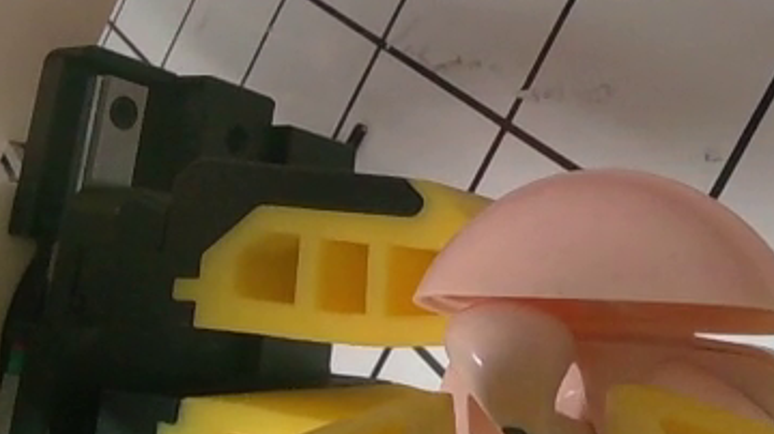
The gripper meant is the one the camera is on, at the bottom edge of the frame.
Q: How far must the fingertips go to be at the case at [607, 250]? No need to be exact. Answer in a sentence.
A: Measured from the fingertips, the case at [607, 250] is 2 centimeters away.
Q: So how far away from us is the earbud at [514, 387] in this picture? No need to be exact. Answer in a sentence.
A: Measured from the camera, the earbud at [514, 387] is 10 centimeters away.
